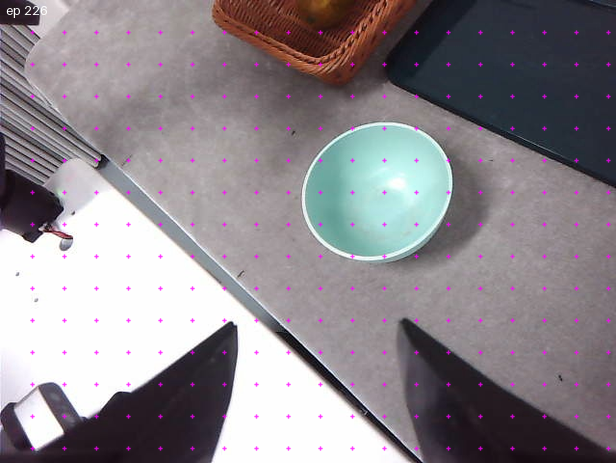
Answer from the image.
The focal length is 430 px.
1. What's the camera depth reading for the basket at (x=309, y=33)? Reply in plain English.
Its depth is about 48.5 cm.
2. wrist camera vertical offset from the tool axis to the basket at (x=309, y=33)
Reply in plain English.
Roughly 10.0 cm up.
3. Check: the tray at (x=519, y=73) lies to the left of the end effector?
nope
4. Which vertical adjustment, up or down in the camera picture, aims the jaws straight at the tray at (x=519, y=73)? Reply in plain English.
Up, in the camera frame.
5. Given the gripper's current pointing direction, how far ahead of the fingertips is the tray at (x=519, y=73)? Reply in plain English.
Something like 31.5 cm.
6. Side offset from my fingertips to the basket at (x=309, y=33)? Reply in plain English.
It's 0.7 cm to the left.
